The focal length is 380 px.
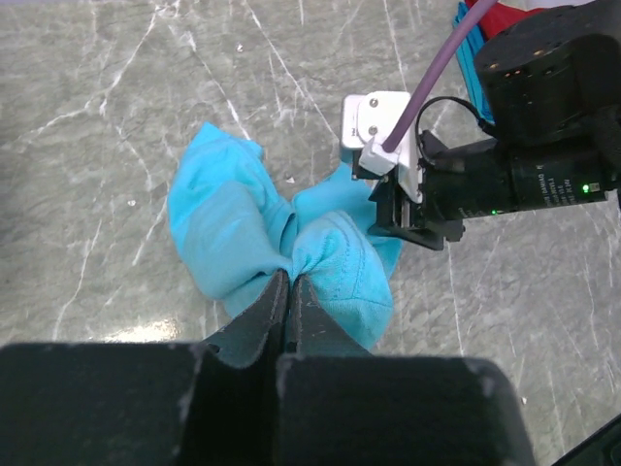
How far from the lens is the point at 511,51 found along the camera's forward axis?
20.3 centimetres

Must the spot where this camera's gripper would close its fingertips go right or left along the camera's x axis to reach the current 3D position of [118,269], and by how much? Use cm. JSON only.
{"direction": "left", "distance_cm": 18.1}

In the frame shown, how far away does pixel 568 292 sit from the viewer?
521mm

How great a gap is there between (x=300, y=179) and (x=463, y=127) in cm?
28.0

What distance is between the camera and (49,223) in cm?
36.5

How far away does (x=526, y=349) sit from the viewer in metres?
0.472

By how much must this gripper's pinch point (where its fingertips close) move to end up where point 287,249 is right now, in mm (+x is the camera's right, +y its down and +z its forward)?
(-16, -4, 248)

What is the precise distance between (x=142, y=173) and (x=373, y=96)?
0.277 metres

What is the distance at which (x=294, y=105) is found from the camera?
1.613ft

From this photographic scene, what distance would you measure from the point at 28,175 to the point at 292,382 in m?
0.447

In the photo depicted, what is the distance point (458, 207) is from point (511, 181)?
0.134ft

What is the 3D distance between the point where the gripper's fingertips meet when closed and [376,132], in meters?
0.129

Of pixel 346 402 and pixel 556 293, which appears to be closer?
pixel 346 402

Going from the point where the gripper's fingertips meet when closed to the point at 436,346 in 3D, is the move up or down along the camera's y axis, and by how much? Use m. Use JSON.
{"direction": "down", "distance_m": 0.111}

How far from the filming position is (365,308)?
0.147 meters

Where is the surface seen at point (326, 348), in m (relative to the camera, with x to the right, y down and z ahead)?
(0.004, 0.023, 0.078)

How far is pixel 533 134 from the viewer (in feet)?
0.718

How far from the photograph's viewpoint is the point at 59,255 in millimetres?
359

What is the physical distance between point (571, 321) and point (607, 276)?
11.2 cm

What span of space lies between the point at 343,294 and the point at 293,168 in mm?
336

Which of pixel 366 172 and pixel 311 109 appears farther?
pixel 311 109

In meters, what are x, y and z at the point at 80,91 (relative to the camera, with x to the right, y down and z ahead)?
(-0.254, -0.159, 0.417)

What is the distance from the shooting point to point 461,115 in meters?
0.574

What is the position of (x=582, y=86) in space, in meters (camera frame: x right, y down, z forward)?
(0.142, -0.077, 0.195)

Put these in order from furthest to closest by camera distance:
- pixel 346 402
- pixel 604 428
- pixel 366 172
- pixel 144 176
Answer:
1. pixel 604 428
2. pixel 144 176
3. pixel 366 172
4. pixel 346 402

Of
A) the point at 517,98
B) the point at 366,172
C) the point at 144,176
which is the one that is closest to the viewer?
the point at 517,98

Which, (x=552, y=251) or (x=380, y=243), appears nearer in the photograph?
(x=380, y=243)
